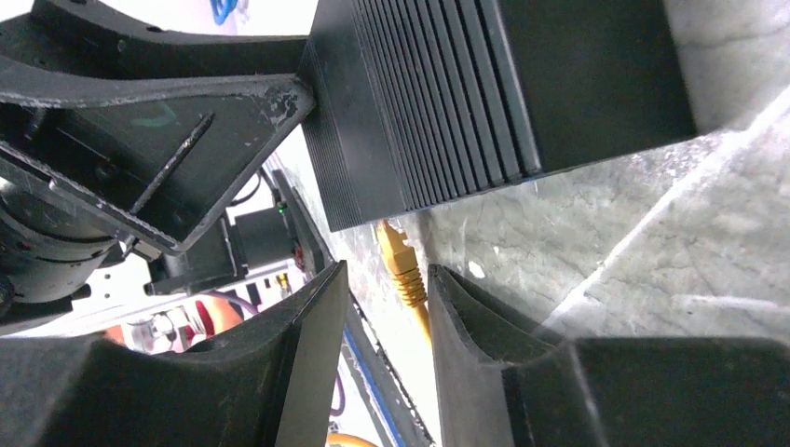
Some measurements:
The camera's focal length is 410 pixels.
Prompt: Looking down the gripper's axis, how far ahead of the tips is the yellow plug? Tell me briefly.
Response: Approximately 0.6 centimeters.

Prompt: How far is the yellow plug displaced sideways from the gripper fingers? Tell me briefly.
Response: 0.5 centimeters right, approximately.

